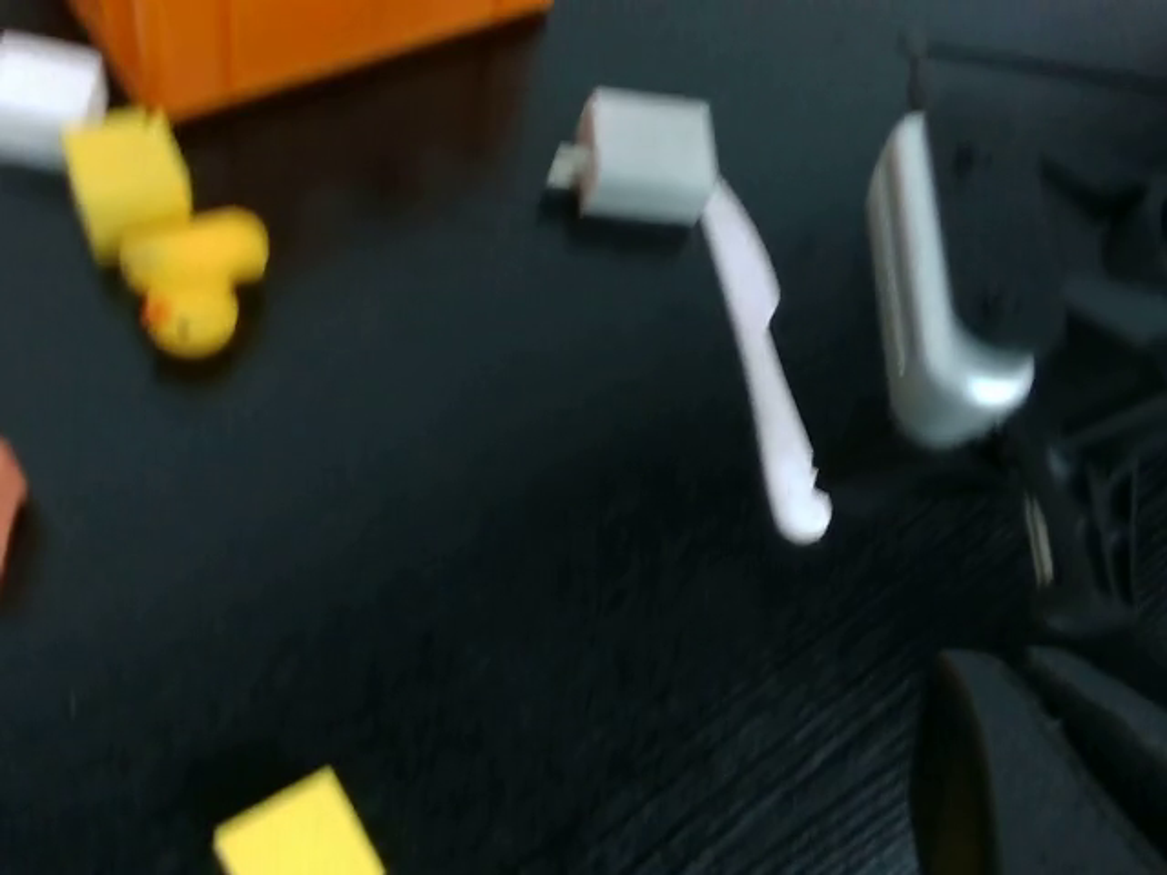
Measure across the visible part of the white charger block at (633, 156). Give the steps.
Actual span ≈ 6.7 cm
Edges: (562, 147), (718, 167)
Span in pixels = √((718 − 562)² + (167 − 147)²) = 157 px
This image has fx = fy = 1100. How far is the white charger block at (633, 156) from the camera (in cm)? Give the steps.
Distance = focal length × actual span ÷ span in pixels = 1100 × 6.7 ÷ 157 = 46.9 cm
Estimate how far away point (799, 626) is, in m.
0.423
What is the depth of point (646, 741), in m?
0.389
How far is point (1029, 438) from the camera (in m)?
0.296
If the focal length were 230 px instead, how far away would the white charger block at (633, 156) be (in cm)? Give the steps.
Distance = focal length × actual span ÷ span in pixels = 230 × 6.7 ÷ 157 = 9.8 cm
